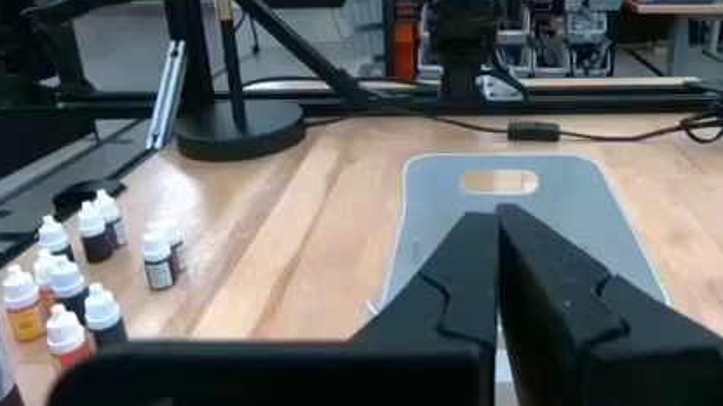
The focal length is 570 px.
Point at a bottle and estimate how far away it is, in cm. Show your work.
Position in the image: (21, 291)
Edges: (13, 266), (31, 339)
Span in pixels = √((31 − 13)² + (339 − 266)²) = 75 px
Physical span ≈ 4.8 cm
Depth = focal length × physical span / span in pixels = 570 × 4.8 / 75 = 36.5 cm
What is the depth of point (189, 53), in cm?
73.1
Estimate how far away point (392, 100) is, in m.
0.758
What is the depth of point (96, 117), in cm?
79.4
